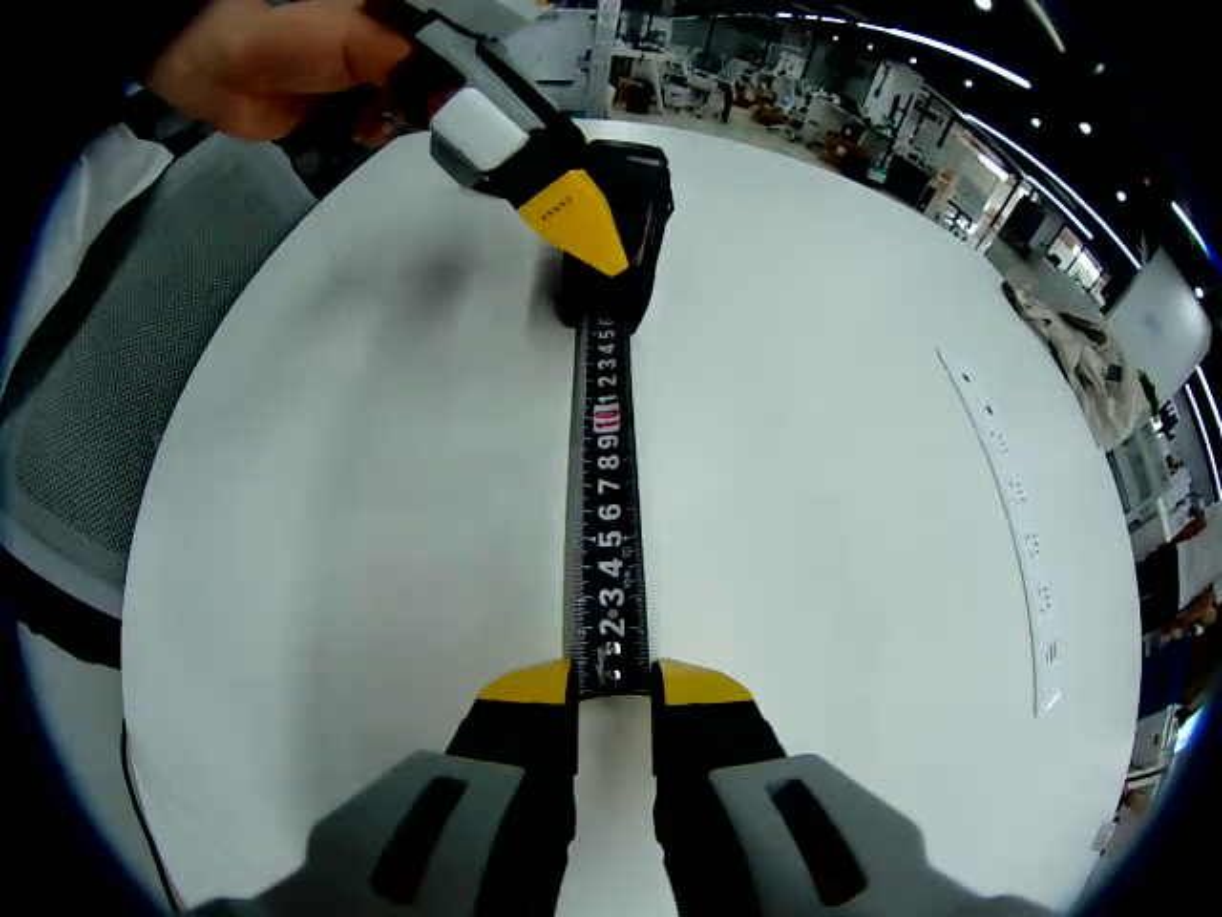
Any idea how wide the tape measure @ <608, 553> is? Measured across, the tape measure @ <608, 553> comes to 24 millimetres.
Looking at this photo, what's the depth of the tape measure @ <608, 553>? The tape measure @ <608, 553> is at a depth of 129 millimetres.
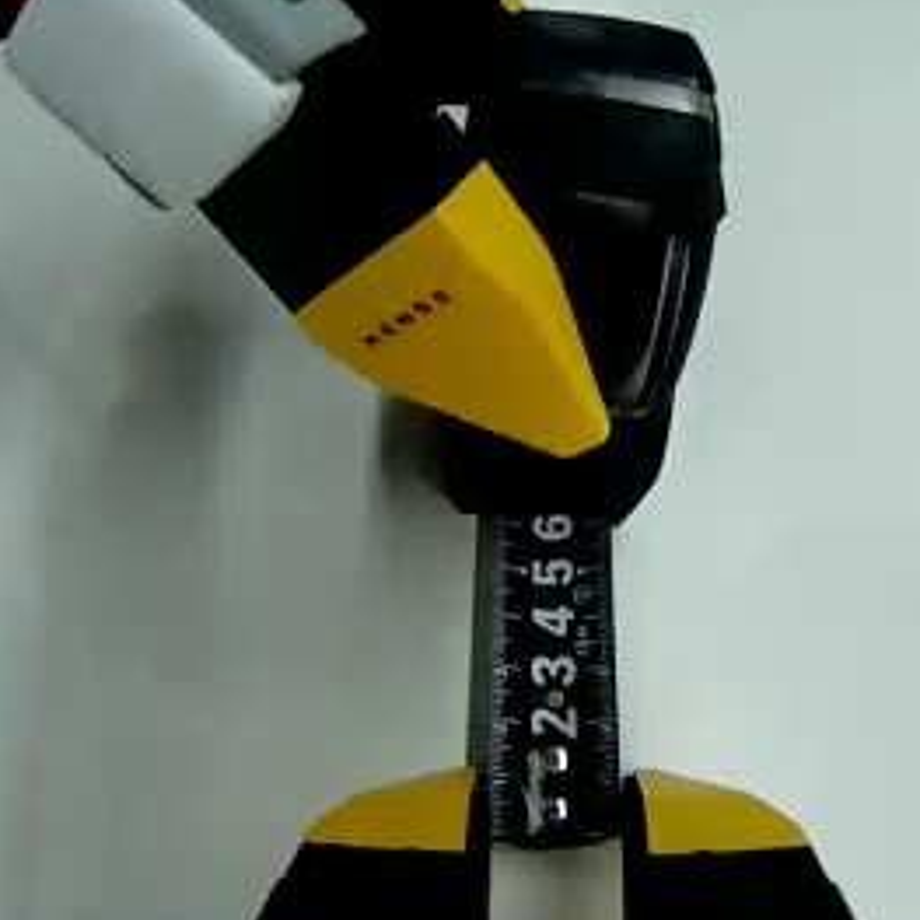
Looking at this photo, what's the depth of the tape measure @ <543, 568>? The tape measure @ <543, 568> is at a depth of 140 millimetres.
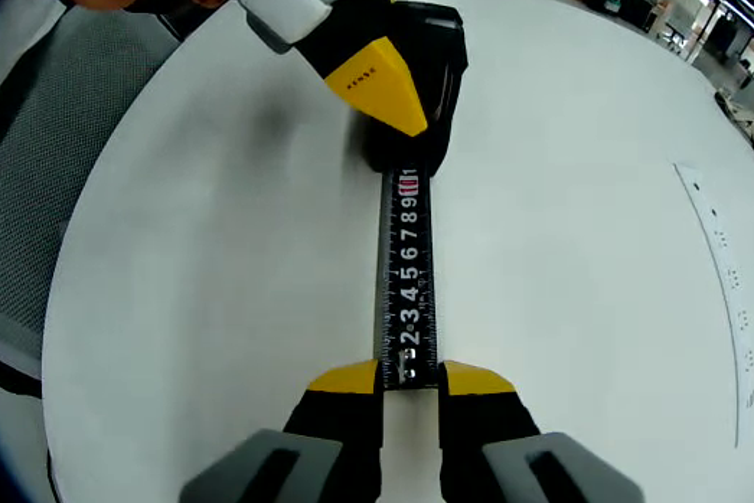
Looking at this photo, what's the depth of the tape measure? The tape measure is at a depth of 114 millimetres.
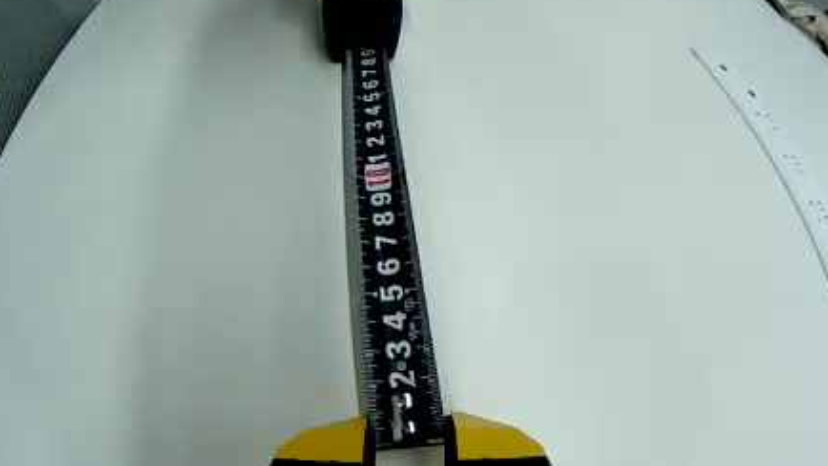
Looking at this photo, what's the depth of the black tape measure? The black tape measure is at a depth of 115 millimetres.
